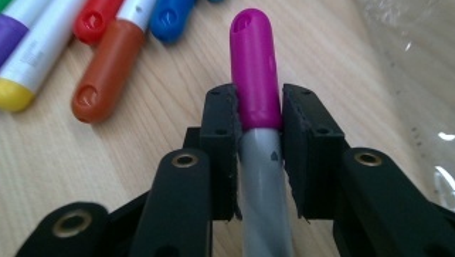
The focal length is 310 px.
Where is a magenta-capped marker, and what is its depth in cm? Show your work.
Position in the image: (251, 39)
Edge pixels: (231, 72), (275, 67)
Span in the image = sqrt((275 - 231)**2 + (72 - 67)**2) = 44 px
Real span ~ 1.5 cm
Depth = focal length * real span / span in the image = 310 * 1.5 / 44 = 10.6 cm
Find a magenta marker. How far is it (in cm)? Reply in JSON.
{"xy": [265, 226], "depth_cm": 8.2}
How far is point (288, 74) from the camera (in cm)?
14.4
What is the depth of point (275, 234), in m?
0.082
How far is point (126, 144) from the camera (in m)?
0.125
